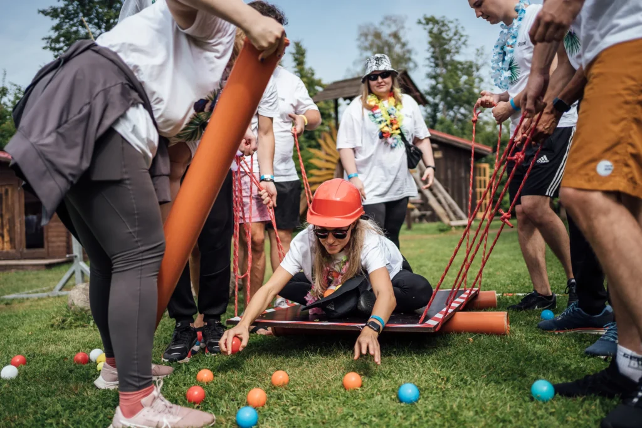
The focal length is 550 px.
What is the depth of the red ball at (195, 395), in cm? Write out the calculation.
Edges: (185, 395), (205, 395)
Physical size ≈ 9.1 cm
Apparent size = 205 - 185 = 20 px
Distance from the camera = focal length · physical size / apparent size = 550 · 9.1 / 20 = 250.2 cm
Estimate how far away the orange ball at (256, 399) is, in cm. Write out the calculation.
Edges: (246, 397), (267, 397)
Physical size ≈ 9.2 cm
Apparent size = 267 - 246 = 21 px
Distance from the camera = focal length · physical size / apparent size = 550 · 9.2 / 21 = 241.0 cm
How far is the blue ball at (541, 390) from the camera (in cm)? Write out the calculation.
Edges: (530, 390), (554, 390)
Physical size ≈ 10.0 cm
Apparent size = 554 - 530 = 24 px
Distance from the camera = focal length · physical size / apparent size = 550 · 10.0 / 24 = 229.2 cm
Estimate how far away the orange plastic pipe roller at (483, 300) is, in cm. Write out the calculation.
Edges: (465, 304), (497, 302)
Physical size ≈ 25.6 cm
Apparent size = √((497 - 465)² + (304 - 302)²) = 32 px
Distance from the camera = focal length · physical size / apparent size = 550 · 25.6 / 32 = 440.0 cm
